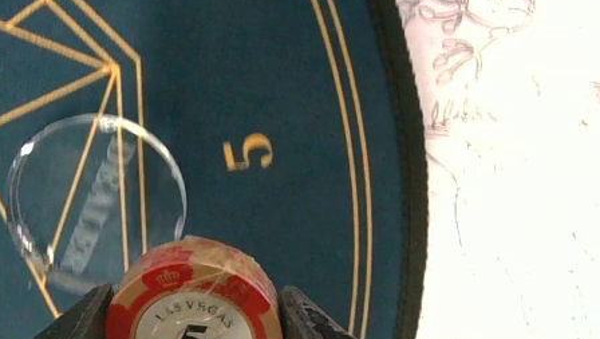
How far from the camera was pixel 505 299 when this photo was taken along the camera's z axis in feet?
0.743

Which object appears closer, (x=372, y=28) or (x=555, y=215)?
(x=372, y=28)

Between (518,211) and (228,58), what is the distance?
0.116 meters

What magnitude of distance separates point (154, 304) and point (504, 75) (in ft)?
0.484

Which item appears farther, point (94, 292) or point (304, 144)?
point (304, 144)

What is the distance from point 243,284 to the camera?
0.397 feet

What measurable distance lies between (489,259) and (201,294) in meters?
0.136

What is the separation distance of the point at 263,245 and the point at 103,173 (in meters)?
0.062

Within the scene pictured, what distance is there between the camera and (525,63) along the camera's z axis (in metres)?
0.212

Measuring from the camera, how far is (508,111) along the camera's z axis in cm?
21.5

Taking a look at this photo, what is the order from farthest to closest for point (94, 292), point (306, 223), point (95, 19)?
point (306, 223) > point (95, 19) > point (94, 292)

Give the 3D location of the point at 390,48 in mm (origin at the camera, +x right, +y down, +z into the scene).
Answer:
(28, -39, 202)

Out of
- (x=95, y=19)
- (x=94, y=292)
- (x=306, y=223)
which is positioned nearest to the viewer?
(x=94, y=292)

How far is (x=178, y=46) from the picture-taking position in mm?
194

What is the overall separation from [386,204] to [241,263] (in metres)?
0.094

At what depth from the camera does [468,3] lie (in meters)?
0.207

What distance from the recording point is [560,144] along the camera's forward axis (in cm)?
21.9

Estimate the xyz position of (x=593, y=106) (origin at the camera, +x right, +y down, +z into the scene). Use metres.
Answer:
(0.098, -0.020, 0.218)

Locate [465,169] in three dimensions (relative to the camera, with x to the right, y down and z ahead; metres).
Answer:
(0.057, 0.001, 0.216)

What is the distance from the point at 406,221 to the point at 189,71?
0.302 ft

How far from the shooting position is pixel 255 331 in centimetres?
12.3

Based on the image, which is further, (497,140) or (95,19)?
(497,140)

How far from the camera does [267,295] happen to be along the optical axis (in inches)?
4.90
